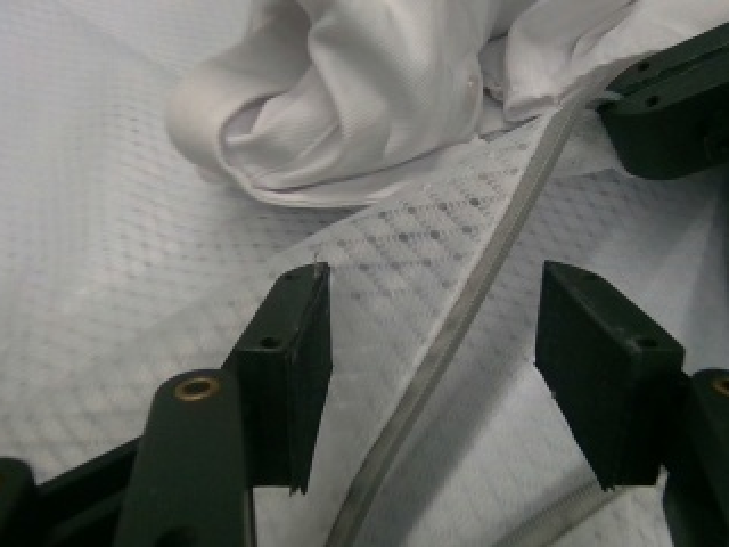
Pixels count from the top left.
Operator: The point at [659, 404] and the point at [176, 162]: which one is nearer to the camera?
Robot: The point at [659, 404].
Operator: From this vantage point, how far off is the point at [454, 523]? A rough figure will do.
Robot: 11 centimetres.
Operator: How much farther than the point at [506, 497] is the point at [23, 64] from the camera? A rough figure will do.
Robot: 10 centimetres.
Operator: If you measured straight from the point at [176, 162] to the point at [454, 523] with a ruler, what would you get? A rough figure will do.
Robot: 15 centimetres.
